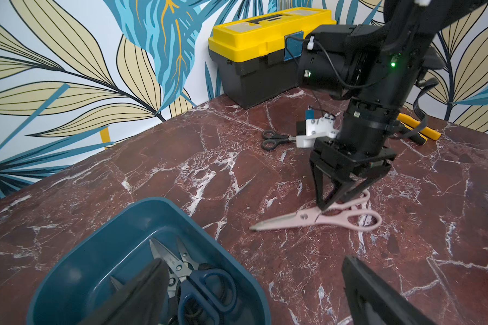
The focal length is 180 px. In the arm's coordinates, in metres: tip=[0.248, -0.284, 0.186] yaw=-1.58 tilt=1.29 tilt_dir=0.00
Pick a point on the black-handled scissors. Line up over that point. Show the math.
Black-handled scissors: pixel (274, 138)
Going straight down, the gripper lands at: (260, 311)
Error right in the image ≈ 0.039 m
Error up in the image ≈ 0.316 m
Image right, in the arm's axes = (cos(yaw), sin(yaw)) = (cos(-1.58), sin(-1.58)) = (-0.009, -1.000)
Image up, in the arm's axes = (-sin(yaw), cos(yaw)) = (1.000, -0.009)
Move = error right × image right + error up × image up = 0.039 × (-0.009, -1.000) + 0.316 × (1.000, -0.009) = (0.316, -0.042) m
Target = tip + move = (0.248, -0.284) + (0.316, -0.042) = (0.564, -0.326) m
Distance to move = √(0.316² + (-0.042)²) = 0.319 m
Lined up before the move (within 0.02 m)? 0.319 ≥ 0.02, so no
